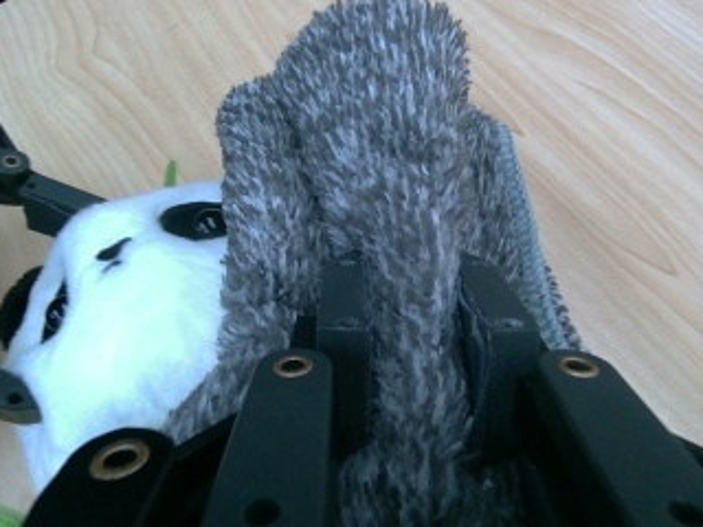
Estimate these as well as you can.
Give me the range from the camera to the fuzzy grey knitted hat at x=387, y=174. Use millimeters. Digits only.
91
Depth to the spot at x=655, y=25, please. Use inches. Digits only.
10.3
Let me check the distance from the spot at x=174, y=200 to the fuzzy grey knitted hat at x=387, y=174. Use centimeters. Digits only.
6.7
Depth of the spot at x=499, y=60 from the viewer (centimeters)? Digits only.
26.4
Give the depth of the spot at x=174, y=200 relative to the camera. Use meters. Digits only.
0.130
